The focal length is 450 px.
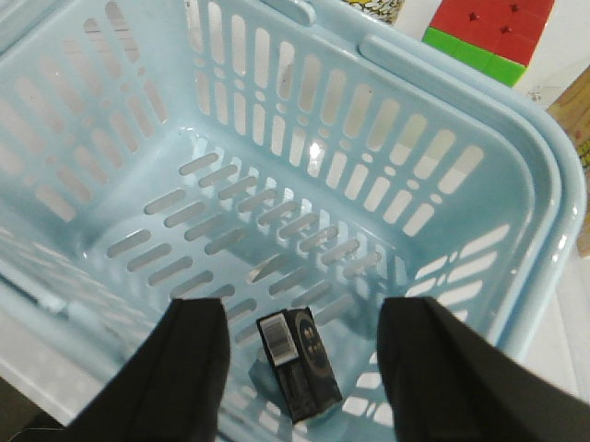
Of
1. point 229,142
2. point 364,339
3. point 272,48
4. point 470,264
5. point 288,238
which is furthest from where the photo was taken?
point 229,142

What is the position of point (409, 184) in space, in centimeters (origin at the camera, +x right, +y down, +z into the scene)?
(8.5, -1.9, 32.9)

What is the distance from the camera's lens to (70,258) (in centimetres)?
36.9

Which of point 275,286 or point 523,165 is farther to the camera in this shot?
point 275,286

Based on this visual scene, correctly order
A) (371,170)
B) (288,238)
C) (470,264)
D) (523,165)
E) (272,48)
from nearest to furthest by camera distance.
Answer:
(523,165) < (470,264) < (272,48) < (371,170) < (288,238)

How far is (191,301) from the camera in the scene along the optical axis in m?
0.11

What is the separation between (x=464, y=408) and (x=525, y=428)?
13 mm

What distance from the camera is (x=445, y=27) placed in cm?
38.7

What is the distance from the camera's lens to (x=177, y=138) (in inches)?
16.74

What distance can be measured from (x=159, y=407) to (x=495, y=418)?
0.177 ft

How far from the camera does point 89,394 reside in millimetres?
347

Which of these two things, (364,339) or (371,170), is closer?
(371,170)

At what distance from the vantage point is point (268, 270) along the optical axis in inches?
15.12

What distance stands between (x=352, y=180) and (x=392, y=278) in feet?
0.30

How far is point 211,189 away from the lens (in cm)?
41.1

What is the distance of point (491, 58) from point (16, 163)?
0.37 metres

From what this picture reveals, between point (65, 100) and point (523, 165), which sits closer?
point (523, 165)

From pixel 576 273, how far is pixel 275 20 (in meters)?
0.34

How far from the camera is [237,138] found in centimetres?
41.9

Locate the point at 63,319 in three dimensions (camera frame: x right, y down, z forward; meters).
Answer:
(-0.096, 0.046, 0.192)

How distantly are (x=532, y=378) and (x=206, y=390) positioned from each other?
0.06 metres

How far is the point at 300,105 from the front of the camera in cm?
32.9

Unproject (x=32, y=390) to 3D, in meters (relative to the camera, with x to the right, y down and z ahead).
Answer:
(-0.197, 0.137, 0.347)
